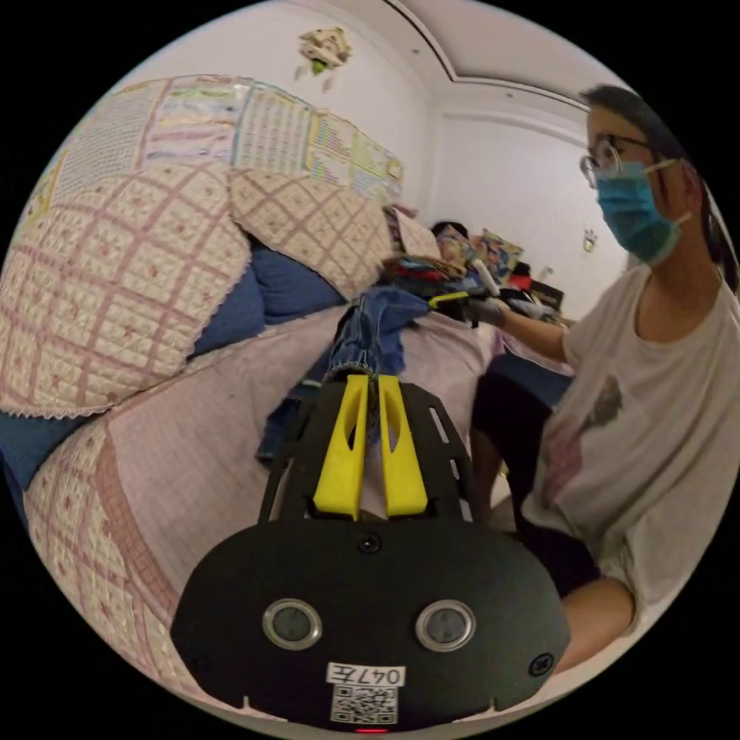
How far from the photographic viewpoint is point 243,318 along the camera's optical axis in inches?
25.25

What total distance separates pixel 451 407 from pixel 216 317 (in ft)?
2.383

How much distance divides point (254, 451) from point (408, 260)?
105.6cm

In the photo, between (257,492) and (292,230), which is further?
(292,230)

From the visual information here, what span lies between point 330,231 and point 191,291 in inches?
27.40

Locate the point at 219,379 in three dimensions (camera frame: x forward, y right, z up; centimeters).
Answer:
(47.7, -39.9, -1.0)

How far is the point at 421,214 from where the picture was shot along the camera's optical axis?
2266 mm

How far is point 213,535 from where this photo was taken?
20.6 centimetres

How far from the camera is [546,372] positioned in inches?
52.78

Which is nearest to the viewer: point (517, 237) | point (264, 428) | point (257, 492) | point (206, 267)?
point (257, 492)

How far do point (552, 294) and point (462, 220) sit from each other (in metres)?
1.486

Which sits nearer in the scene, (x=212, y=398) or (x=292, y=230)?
(x=212, y=398)

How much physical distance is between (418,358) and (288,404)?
1.499 feet

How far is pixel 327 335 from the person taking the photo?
766 millimetres

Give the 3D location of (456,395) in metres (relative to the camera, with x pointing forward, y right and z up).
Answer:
(0.591, 0.240, -0.057)

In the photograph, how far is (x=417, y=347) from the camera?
78.7 centimetres

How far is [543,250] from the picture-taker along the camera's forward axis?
6.476 ft

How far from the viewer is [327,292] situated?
936 mm

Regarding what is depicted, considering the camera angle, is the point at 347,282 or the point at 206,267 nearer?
the point at 206,267

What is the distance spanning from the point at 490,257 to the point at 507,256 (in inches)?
8.53

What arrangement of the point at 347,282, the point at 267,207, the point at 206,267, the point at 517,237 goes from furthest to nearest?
the point at 517,237 > the point at 347,282 > the point at 267,207 > the point at 206,267

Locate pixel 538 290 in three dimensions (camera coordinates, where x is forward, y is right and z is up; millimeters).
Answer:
(2159, 2122, 1097)

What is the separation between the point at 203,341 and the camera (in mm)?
525
